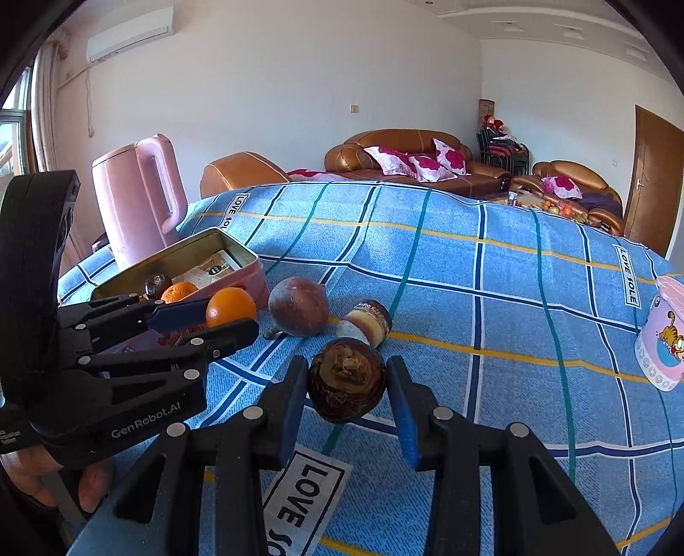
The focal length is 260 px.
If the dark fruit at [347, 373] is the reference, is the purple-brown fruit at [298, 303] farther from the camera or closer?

farther

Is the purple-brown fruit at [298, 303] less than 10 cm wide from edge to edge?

Yes

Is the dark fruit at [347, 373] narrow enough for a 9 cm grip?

Yes

